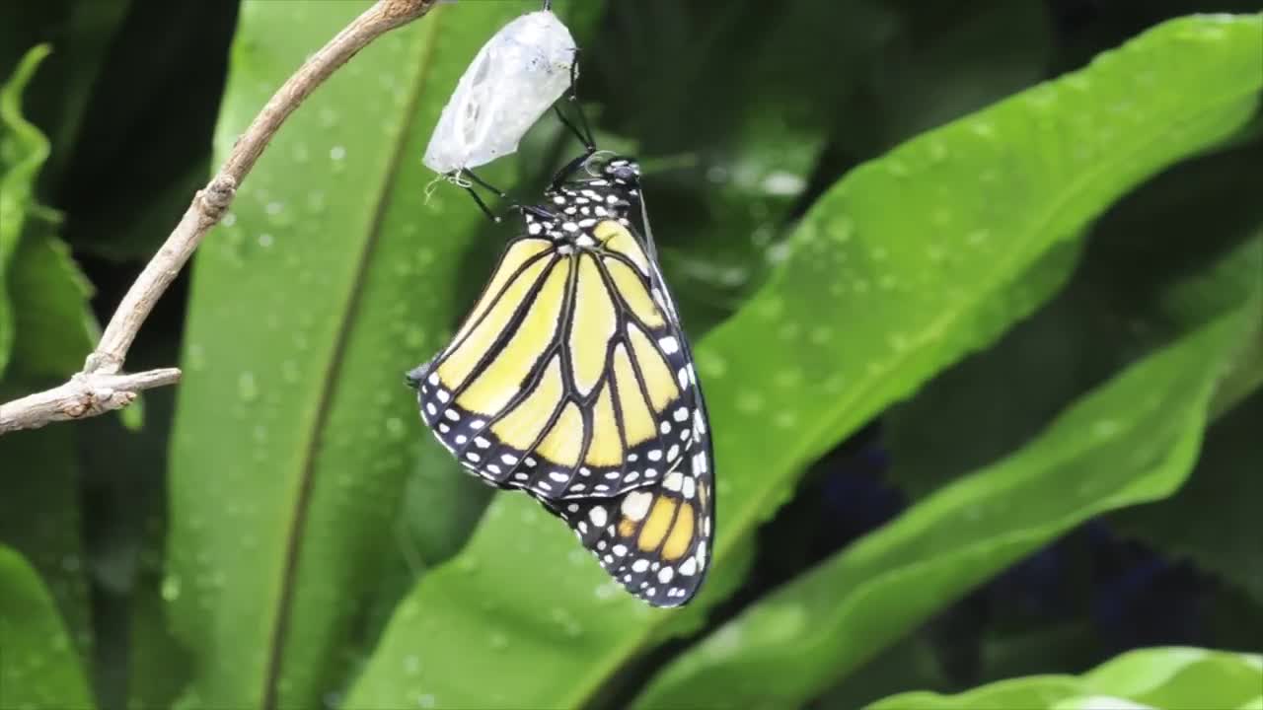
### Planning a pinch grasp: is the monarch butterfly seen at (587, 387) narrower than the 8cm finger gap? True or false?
True

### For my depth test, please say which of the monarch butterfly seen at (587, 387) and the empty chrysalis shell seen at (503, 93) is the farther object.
The monarch butterfly

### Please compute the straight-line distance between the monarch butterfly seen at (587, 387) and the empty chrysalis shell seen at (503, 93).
Approximately 0.064m

